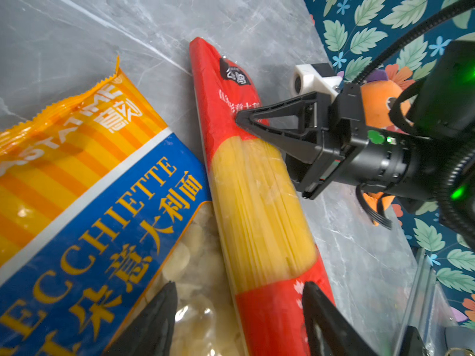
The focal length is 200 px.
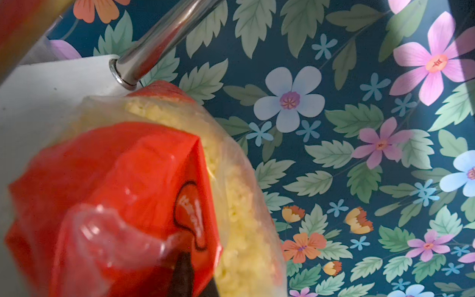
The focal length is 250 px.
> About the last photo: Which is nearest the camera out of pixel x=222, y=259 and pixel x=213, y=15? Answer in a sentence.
Of the two, pixel x=222, y=259 and pixel x=213, y=15, the one nearest the camera is pixel x=222, y=259.
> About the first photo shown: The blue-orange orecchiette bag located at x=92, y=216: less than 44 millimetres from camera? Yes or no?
no
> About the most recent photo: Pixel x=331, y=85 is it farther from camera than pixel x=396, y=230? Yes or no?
no
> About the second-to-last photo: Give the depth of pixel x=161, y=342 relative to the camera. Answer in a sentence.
The scene depth at pixel x=161, y=342 is 62 millimetres.
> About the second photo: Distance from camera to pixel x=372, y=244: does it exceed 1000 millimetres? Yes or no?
no
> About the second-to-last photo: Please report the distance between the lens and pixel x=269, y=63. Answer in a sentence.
Pixel x=269, y=63 is at a depth of 305 millimetres.
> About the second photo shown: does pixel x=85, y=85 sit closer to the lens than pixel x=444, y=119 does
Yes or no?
yes
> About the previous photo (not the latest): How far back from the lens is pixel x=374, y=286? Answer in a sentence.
Relative to the camera, pixel x=374, y=286 sits at a depth of 303 millimetres.
